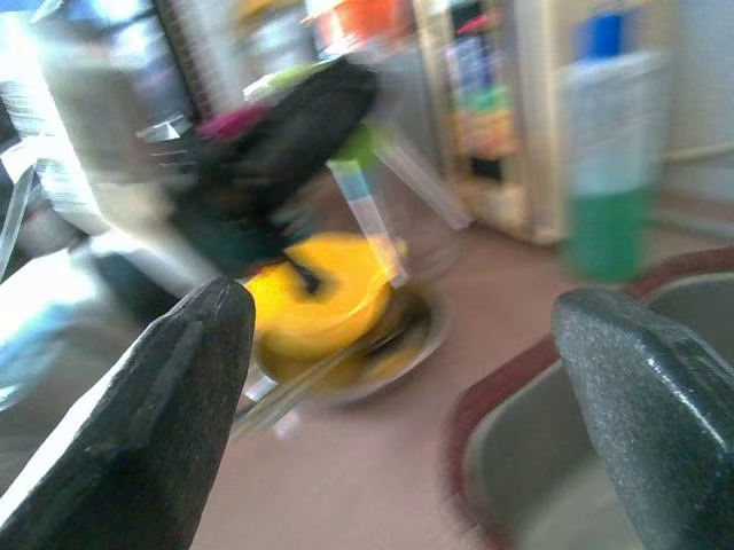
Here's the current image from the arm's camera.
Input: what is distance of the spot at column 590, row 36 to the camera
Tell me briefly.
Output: From the viewpoint of this photo, the spot at column 590, row 36 is 0.310 m away.
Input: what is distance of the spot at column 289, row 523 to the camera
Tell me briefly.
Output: From the viewpoint of this photo, the spot at column 289, row 523 is 0.263 m away.
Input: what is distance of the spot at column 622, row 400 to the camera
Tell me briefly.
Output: From the viewpoint of this photo, the spot at column 622, row 400 is 0.076 m away.
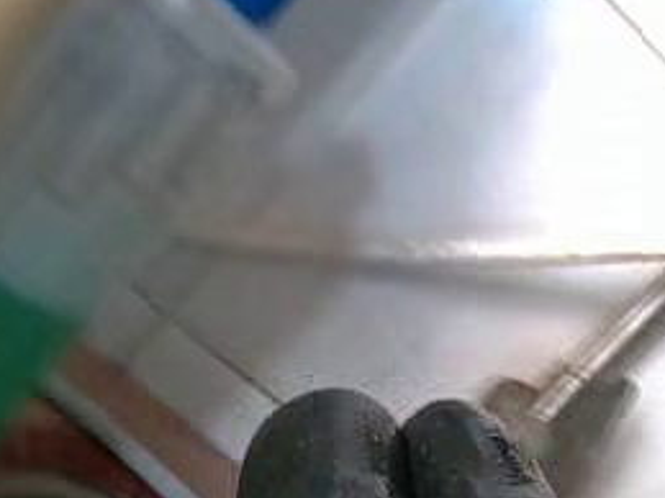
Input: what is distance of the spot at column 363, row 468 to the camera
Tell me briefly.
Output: From the viewpoint of this photo, the spot at column 363, row 468 is 0.077 m away.
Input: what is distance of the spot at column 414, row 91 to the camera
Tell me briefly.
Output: From the viewpoint of this photo, the spot at column 414, row 91 is 0.471 m away.
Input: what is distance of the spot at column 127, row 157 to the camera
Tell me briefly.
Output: From the viewpoint of this photo, the spot at column 127, row 157 is 0.268 m away.
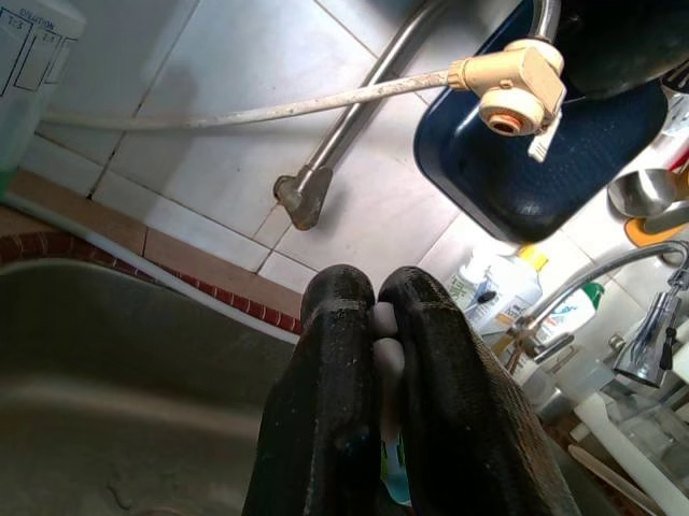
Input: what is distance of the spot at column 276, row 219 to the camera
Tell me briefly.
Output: From the viewpoint of this photo, the spot at column 276, row 219 is 0.496 m away.
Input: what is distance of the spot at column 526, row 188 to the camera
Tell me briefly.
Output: From the viewpoint of this photo, the spot at column 526, row 188 is 0.541 m away.
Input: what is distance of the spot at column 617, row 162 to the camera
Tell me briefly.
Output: From the viewpoint of this photo, the spot at column 617, row 162 is 0.554 m away.
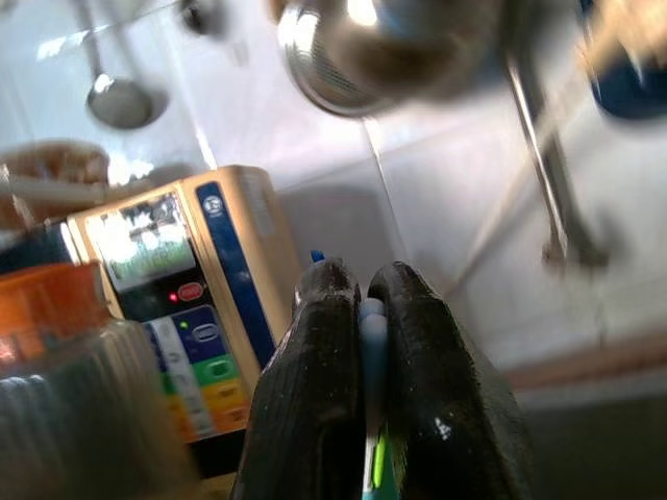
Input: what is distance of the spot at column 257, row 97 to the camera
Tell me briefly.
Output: From the viewpoint of this photo, the spot at column 257, row 97 is 0.487 m away.
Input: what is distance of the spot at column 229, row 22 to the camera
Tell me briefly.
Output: From the viewpoint of this photo, the spot at column 229, row 22 is 0.479 m away.
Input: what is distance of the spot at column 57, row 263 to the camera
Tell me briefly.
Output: From the viewpoint of this photo, the spot at column 57, row 263 is 0.323 m away.
